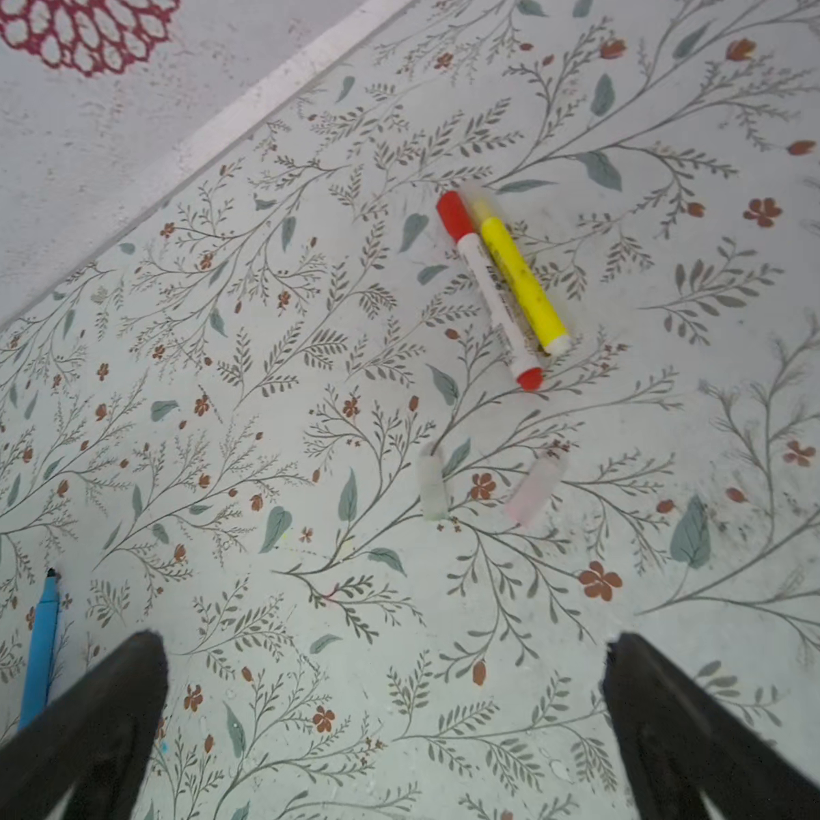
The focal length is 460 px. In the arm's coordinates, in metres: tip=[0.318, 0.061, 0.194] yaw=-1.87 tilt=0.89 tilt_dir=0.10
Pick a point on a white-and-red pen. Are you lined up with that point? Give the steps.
White-and-red pen: pixel (527, 374)
Spot straight below the gripper: (527, 600)
Error right in the picture ≈ 0.014 m
Error up in the picture ≈ 0.115 m
Picture right, in the arm's axes = (cos(yaw), sin(yaw)) = (cos(-1.87), sin(-1.87)) = (-0.295, -0.956)
Picture up, in the arm's axes = (-sin(yaw), cos(yaw)) = (0.956, -0.295)
Move = error right × picture right + error up × picture up = 0.014 × (-0.295, -0.956) + 0.115 × (0.956, -0.295) = (0.106, -0.047) m
Target = tip + move = (0.318, 0.061) + (0.106, -0.047) = (0.424, 0.014) m
Distance to move = √(0.106² + (-0.047)²) = 0.116 m
Lined up (within 0.02 m)? 0.116 ≥ 0.02, so no
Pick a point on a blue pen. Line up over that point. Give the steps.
Blue pen: pixel (44, 616)
Spot straight below the gripper: (527, 600)
Error right in the picture ≈ -0.392 m
Error up in the picture ≈ -0.019 m
Picture right, in the arm's axes = (cos(yaw), sin(yaw)) = (cos(-1.87), sin(-1.87)) = (-0.295, -0.956)
Picture up, in the arm's axes = (-sin(yaw), cos(yaw)) = (0.956, -0.295)
Move = error right × picture right + error up × picture up = -0.392 × (-0.295, -0.956) + (-0.019) × (0.956, -0.295) = (0.097, 0.380) m
Target = tip + move = (0.318, 0.061) + (0.097, 0.380) = (0.415, 0.441) m
Distance to move = √(0.097² + 0.380²) = 0.392 m
Lined up to begin with (within 0.02 m)? 0.392 ≥ 0.02, so no
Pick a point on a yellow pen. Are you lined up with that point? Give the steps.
Yellow pen: pixel (531, 300)
Spot straight below the gripper: (527, 600)
Error right in the picture ≈ 0.021 m
Error up in the picture ≈ 0.158 m
Picture right, in the arm's axes = (cos(yaw), sin(yaw)) = (cos(-1.87), sin(-1.87)) = (-0.295, -0.956)
Picture up, in the arm's axes = (-sin(yaw), cos(yaw)) = (0.956, -0.295)
Move = error right × picture right + error up × picture up = 0.021 × (-0.295, -0.956) + 0.158 × (0.956, -0.295) = (0.145, -0.067) m
Target = tip + move = (0.318, 0.061) + (0.145, -0.067) = (0.463, -0.006) m
Distance to move = √(0.145² + (-0.067)²) = 0.160 m
Lined up (within 0.02 m)? 0.160 ≥ 0.02, so no
